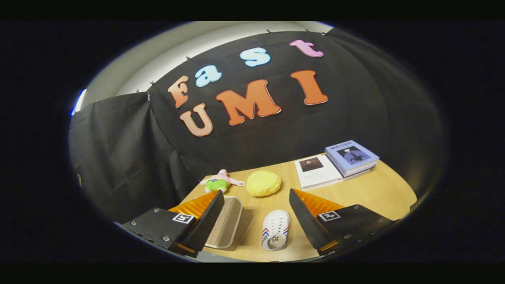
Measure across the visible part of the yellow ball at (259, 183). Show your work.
True span ≈ 14.6 cm
Endpoints: (245, 185), (280, 181)
Span in pixels = √((280 − 245)² + (185 − 181)²) = 35 px
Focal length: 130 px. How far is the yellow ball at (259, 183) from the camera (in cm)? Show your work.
Distance from the camera = focal length × true span ÷ span in pixels = 130 × 14.6 ÷ 35 = 54.2 cm
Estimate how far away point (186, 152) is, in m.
1.046
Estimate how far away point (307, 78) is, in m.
0.646
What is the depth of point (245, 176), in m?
0.780
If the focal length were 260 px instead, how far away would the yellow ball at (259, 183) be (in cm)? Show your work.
Distance from the camera = focal length × true span ÷ span in pixels = 260 × 14.6 ÷ 35 = 108.5 cm
